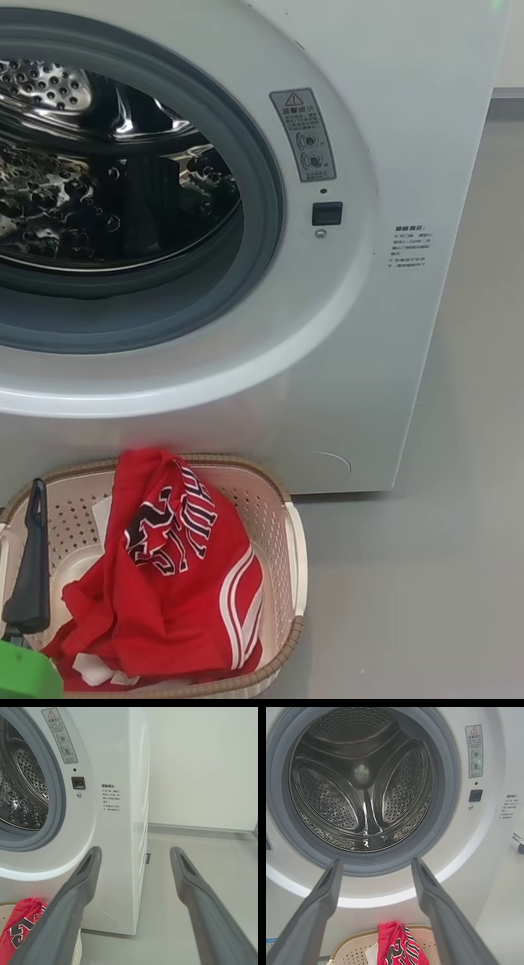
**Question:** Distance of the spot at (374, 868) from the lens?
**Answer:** Around 358 millimeters

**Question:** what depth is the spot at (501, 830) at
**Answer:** Around 346 millimeters

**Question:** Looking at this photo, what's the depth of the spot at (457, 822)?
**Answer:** Around 341 millimeters

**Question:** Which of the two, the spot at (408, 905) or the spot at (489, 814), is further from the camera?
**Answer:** The spot at (408, 905)

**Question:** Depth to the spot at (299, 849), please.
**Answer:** Around 304 millimeters

